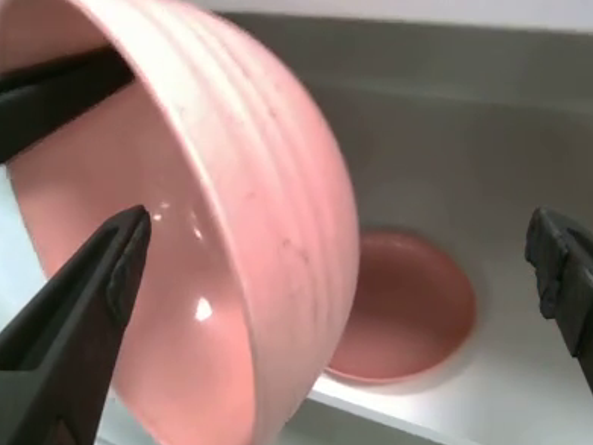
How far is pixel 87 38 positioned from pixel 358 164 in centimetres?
46.4

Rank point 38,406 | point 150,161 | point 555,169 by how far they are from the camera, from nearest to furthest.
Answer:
point 38,406, point 150,161, point 555,169

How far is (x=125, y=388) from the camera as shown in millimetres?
182

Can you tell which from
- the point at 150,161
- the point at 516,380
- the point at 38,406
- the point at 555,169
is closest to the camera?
the point at 38,406

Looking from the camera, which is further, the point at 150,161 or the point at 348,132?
the point at 348,132

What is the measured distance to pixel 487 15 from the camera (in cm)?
14.6

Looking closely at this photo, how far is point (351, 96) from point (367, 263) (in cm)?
33.0

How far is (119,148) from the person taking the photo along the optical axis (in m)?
0.21

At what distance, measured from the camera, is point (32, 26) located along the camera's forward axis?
0.15 m

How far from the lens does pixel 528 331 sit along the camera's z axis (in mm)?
399

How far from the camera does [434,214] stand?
1.710 ft

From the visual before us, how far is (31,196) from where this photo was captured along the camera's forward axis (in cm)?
20.3

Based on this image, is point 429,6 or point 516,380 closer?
point 429,6

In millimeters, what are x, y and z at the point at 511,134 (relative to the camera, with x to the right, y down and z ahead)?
(264, -107, 602)

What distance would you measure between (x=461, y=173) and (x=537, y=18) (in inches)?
17.33

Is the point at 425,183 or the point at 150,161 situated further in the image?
the point at 425,183

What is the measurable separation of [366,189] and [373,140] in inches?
3.66

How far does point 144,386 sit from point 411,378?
9.77 inches

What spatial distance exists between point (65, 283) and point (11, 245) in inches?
13.84

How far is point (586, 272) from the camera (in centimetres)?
9.6

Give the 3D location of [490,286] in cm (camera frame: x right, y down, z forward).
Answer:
(17.4, 5.8, 43.9)

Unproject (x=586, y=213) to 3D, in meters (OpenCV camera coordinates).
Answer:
(0.294, -0.009, 0.495)

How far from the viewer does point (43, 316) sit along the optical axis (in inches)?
3.45
